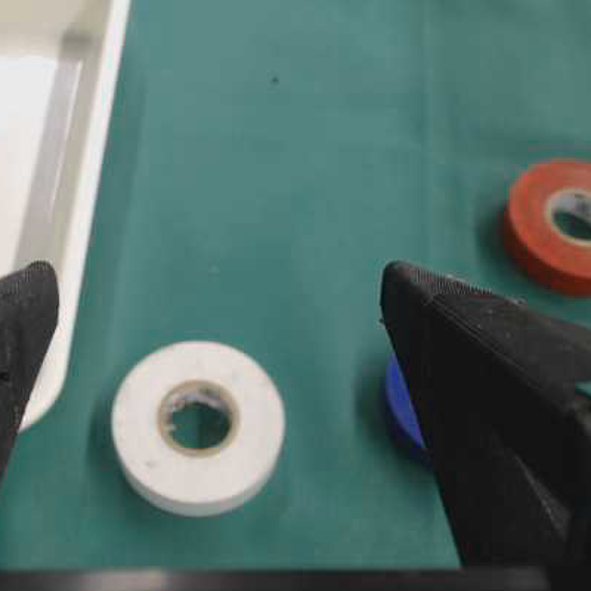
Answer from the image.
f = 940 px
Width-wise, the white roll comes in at 3.0 inches.
